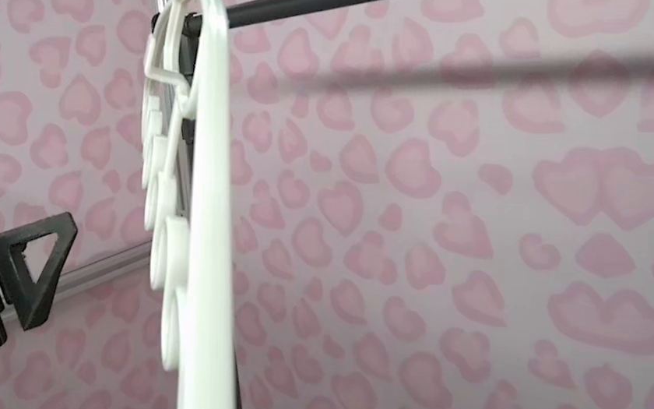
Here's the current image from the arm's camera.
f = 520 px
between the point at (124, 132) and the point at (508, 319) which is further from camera point at (124, 132)
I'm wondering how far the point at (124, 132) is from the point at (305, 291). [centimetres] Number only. 37.6
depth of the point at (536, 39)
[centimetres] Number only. 61.1
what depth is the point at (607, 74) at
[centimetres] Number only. 59.0
